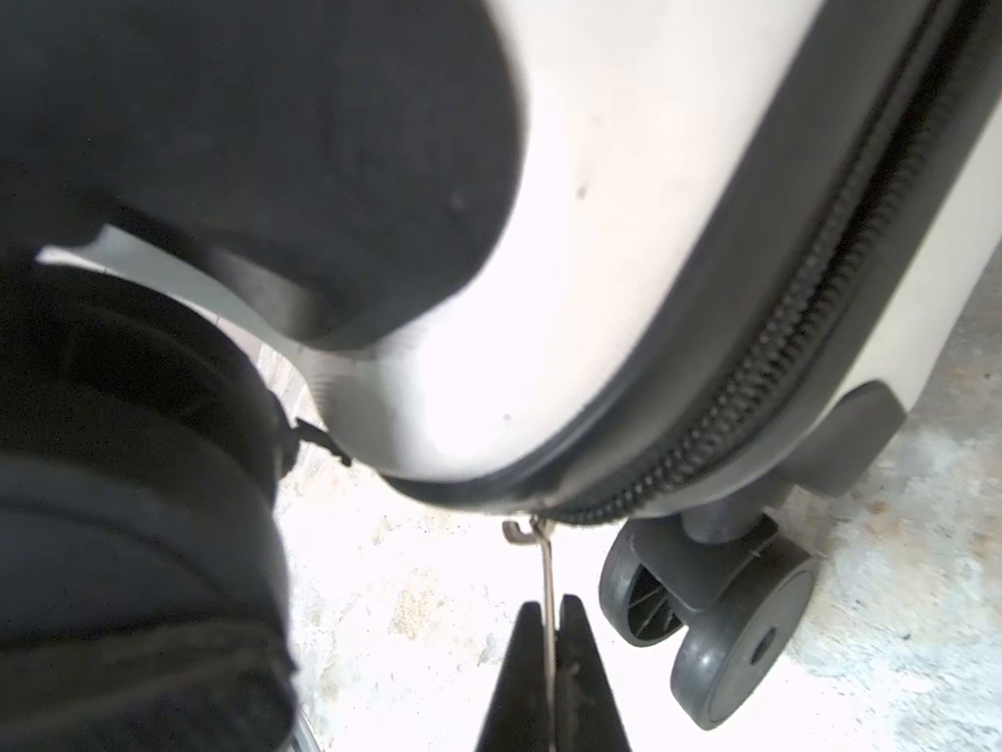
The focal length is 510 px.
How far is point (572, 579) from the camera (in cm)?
24.6
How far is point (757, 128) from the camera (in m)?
0.058
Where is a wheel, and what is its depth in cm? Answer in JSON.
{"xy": [740, 635], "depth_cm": 15.1}
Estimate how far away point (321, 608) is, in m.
0.400
